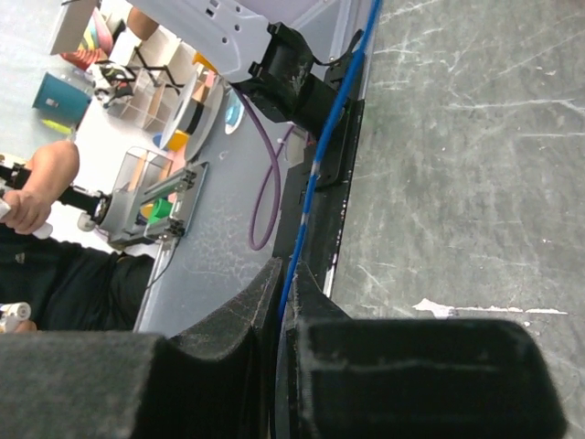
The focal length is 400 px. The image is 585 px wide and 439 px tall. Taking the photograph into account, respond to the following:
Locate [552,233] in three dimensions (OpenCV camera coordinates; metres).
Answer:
(0.182, 0.010, 0.271)

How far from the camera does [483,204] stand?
320mm

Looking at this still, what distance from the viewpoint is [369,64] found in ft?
1.693

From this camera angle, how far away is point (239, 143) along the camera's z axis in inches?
29.57

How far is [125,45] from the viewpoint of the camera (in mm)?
2706

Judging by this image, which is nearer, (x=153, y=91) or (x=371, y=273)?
(x=371, y=273)

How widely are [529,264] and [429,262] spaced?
0.082 meters

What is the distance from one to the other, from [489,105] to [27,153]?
287.4 centimetres

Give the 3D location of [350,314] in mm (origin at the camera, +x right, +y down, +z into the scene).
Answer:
(57, 93, 389)

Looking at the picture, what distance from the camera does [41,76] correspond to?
2.659 meters

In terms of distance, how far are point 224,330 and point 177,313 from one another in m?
0.660

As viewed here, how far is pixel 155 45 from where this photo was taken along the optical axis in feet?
9.074

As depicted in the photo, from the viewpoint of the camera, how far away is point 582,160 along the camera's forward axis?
0.272 metres

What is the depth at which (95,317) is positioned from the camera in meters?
1.069

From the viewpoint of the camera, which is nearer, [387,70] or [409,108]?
[409,108]

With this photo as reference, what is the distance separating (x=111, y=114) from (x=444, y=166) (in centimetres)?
267.9

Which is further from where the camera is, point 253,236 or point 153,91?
point 153,91

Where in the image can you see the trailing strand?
(326, 134)
